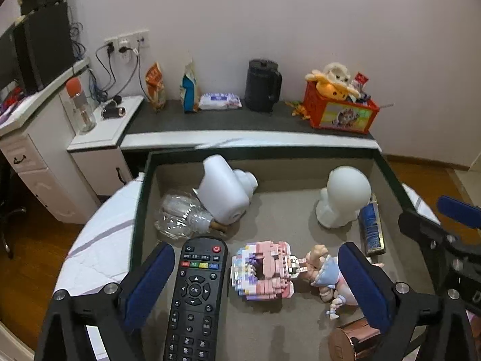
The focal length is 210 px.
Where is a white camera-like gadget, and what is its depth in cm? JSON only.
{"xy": [226, 193], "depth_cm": 18.5}
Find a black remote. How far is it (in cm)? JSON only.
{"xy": [193, 315], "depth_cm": 14.1}
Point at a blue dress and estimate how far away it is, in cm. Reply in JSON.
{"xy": [324, 276], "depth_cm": 16.0}
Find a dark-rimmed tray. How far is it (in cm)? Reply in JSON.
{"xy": [143, 200], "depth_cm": 16.7}
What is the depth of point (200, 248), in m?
0.18
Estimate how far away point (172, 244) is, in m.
0.19
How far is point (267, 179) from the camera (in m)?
0.24
